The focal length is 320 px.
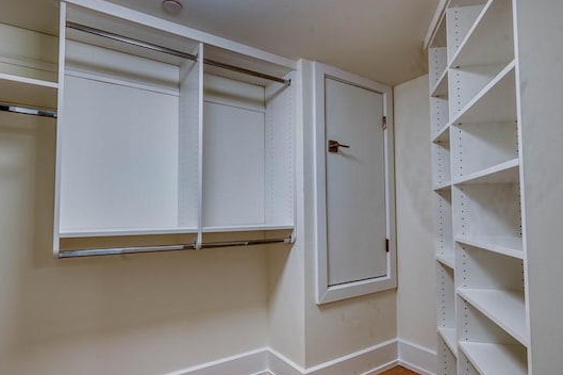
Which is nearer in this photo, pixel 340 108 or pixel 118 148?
pixel 118 148

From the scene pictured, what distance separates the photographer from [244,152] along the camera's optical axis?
7.58ft

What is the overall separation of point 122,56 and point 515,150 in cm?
213

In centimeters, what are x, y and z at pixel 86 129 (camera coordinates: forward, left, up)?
(178, 108, 32)

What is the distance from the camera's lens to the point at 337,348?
213cm

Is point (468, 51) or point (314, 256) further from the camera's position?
point (314, 256)

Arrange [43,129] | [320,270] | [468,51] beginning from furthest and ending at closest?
1. [320,270]
2. [43,129]
3. [468,51]

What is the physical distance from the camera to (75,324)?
66.7 inches

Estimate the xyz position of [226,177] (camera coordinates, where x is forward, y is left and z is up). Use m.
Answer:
(2.23, 0.38, 0.07)

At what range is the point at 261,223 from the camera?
2358 millimetres

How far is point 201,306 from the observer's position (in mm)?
2085

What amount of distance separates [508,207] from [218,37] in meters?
1.74

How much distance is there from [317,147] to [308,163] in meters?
0.13

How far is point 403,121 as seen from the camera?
254 centimetres

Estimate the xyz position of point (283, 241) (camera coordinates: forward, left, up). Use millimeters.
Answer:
(2081, -14, -352)

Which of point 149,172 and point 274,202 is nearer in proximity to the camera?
point 149,172

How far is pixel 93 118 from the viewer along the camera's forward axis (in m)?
1.80

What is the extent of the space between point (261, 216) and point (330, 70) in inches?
44.9

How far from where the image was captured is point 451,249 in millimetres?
1809

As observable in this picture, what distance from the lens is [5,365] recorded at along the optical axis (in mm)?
1533

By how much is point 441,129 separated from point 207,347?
198 cm

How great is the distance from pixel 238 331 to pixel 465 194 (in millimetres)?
1687

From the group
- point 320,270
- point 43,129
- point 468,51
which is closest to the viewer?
point 468,51
